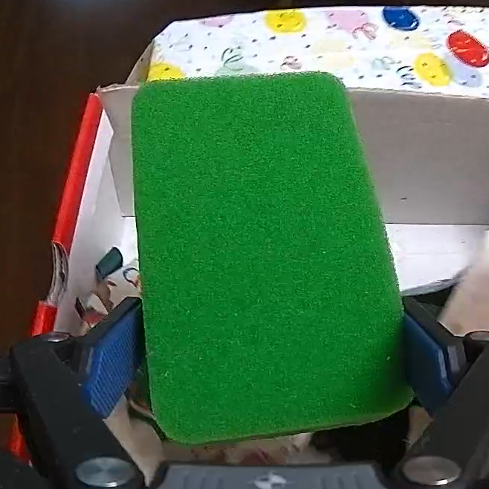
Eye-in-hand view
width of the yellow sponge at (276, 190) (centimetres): Not in the image
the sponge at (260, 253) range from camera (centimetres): 13.8
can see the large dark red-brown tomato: No
